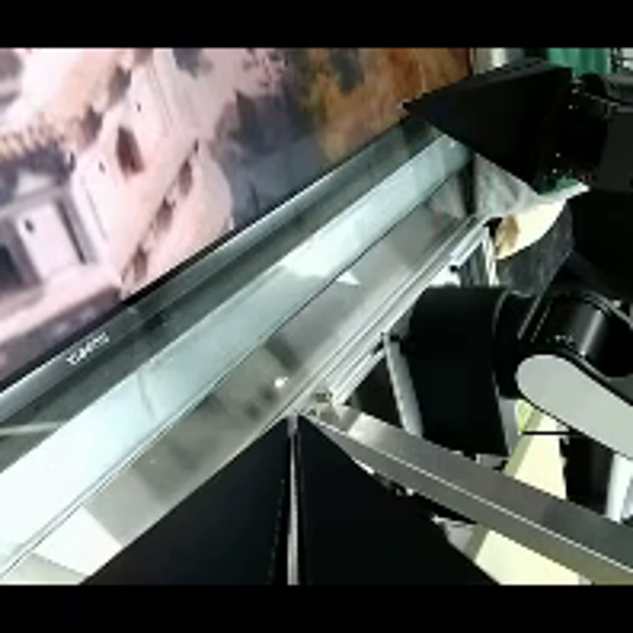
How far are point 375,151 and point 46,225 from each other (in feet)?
1.042

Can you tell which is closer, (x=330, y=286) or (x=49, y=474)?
(x=49, y=474)

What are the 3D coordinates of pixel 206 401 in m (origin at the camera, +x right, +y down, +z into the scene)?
(-0.064, 0.049, 0.443)

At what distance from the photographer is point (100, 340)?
0.389m

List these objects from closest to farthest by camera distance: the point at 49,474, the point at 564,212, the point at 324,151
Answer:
the point at 49,474
the point at 324,151
the point at 564,212

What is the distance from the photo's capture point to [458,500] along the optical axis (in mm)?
397

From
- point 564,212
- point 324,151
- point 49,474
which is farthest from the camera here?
point 564,212

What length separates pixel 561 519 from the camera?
0.365 meters

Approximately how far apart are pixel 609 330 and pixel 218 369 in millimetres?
289

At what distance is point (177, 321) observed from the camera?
1.409 ft

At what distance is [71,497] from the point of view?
36.4cm

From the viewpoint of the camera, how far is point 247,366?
0.473 metres

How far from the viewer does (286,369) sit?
0.506m

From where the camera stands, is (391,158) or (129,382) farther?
(391,158)

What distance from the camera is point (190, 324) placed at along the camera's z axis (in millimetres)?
437

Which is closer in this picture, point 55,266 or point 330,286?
point 55,266

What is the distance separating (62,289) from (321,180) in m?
0.235

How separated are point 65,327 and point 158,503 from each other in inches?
4.35

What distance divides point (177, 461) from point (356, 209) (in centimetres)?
25.1

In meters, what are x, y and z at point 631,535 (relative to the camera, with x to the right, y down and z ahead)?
(0.143, 0.100, 0.353)

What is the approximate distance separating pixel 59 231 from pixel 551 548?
0.275 meters

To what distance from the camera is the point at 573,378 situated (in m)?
0.538

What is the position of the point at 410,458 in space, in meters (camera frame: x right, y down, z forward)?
(0.053, 0.080, 0.430)
